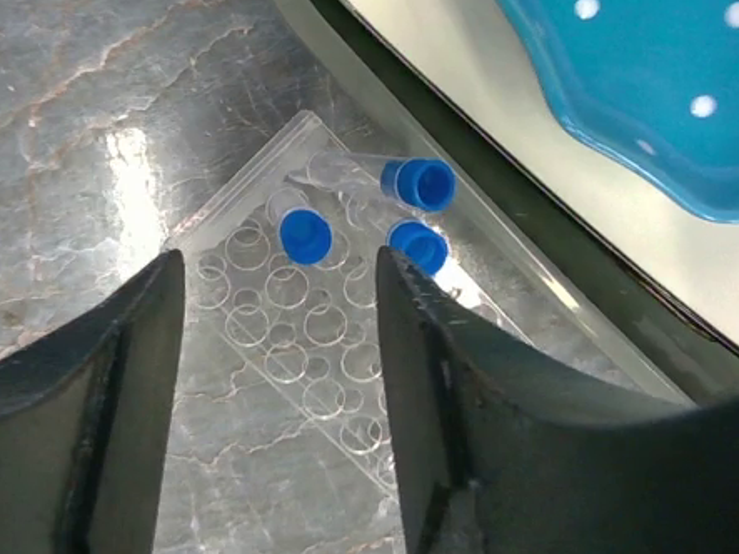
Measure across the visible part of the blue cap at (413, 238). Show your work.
Actual size: about 1.5 cm
Edges: (395, 225), (443, 261)
Apparent size = sqrt((443 - 395)^2 + (261 - 225)^2) = 60 px
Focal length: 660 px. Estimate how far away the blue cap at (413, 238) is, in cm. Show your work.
Distance = focal length * actual size / apparent size = 660 * 1.5 / 60 = 16.5 cm
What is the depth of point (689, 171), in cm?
19.9
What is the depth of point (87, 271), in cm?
24.9
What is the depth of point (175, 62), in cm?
24.1
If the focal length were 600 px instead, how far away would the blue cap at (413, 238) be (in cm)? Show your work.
Distance = focal length * actual size / apparent size = 600 * 1.5 / 60 = 15.0 cm
